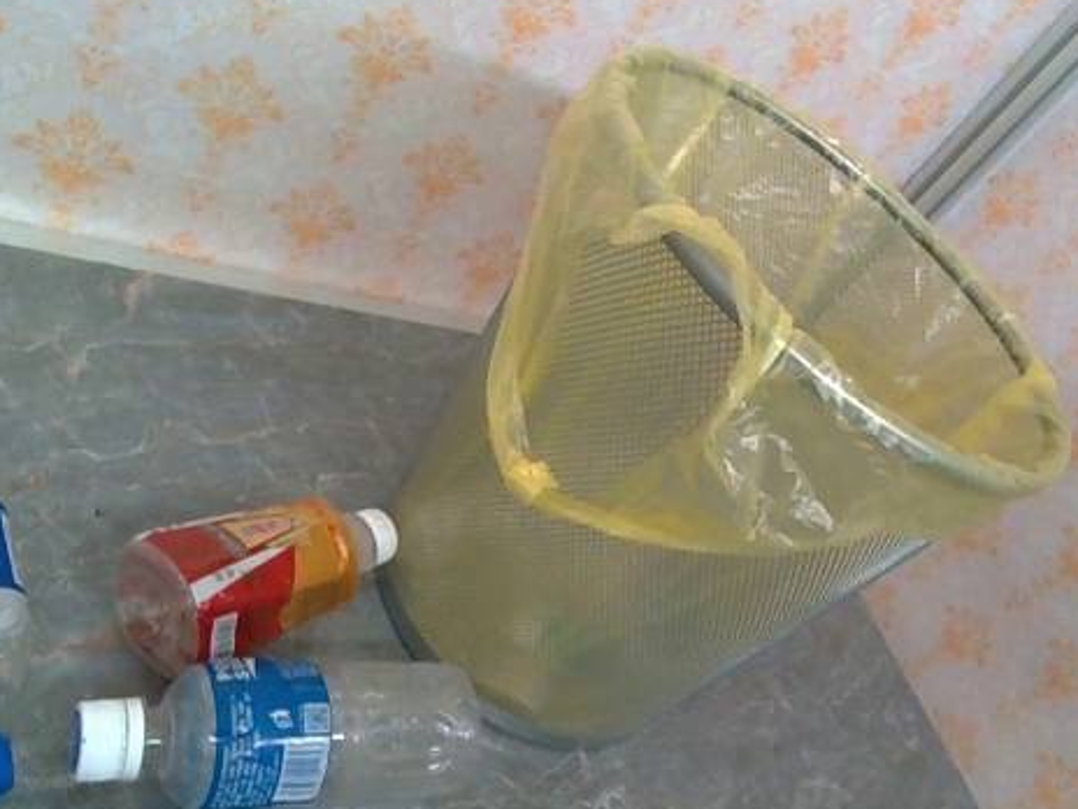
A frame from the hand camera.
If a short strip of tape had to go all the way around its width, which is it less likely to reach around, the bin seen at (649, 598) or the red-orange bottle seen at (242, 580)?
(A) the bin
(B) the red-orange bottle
(A)
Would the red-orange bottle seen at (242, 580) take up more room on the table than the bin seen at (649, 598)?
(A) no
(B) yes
(A)
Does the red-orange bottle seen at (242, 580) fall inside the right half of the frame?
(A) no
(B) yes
(A)
